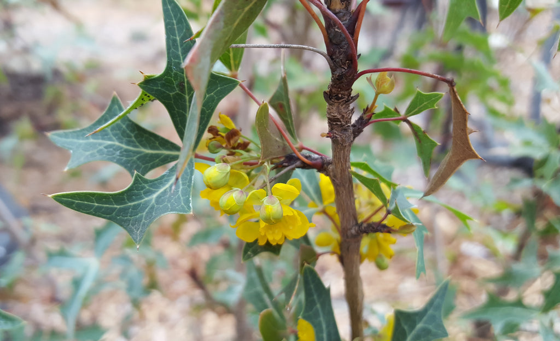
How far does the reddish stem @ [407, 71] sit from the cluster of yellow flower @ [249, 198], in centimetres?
Roughly 3.5 centimetres.
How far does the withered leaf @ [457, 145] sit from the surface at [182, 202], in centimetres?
Roughly 4.9 centimetres.
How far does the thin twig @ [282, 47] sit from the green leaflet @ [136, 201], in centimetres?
Roughly 3.9 centimetres.
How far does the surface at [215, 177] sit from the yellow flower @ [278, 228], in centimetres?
Roughly 1.6 centimetres.
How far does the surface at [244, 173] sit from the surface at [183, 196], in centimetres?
Roughly 1.3 centimetres.
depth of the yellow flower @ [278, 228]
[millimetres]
Roughly 81 millimetres.
